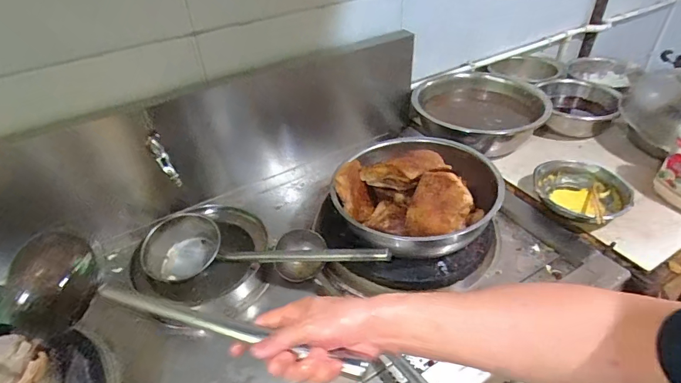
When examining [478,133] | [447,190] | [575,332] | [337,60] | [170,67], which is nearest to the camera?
[575,332]

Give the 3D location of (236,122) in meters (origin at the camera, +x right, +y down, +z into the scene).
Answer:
(-0.335, -0.221, 1.316)

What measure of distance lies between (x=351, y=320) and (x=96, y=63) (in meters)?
0.989

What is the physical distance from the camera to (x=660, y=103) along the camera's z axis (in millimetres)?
1287

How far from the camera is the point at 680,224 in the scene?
100.3 centimetres

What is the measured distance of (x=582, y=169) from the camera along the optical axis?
45.00 inches

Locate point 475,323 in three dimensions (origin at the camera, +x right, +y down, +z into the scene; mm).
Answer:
(132, 129, 402)

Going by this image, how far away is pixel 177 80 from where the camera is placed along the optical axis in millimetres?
1127

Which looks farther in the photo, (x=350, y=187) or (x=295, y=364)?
(x=350, y=187)

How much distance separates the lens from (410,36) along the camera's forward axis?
146.8 cm

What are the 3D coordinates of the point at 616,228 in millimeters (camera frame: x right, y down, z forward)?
(676, 90, 1004)

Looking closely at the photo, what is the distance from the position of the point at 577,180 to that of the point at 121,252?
1250 millimetres

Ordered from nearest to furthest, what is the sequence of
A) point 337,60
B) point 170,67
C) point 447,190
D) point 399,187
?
1. point 447,190
2. point 399,187
3. point 170,67
4. point 337,60

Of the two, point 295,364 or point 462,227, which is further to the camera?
point 462,227

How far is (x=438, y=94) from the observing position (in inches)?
60.95

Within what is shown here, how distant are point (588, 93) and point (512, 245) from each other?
86.5 cm

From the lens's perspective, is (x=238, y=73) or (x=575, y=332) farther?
(x=238, y=73)

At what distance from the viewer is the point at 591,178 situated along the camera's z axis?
113.0cm

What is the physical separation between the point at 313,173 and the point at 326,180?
72mm

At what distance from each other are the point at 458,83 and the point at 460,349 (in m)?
1.358

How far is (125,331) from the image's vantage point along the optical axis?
32.75 inches

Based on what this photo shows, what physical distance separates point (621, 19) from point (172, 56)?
7.893 feet

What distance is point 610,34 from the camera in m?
2.304
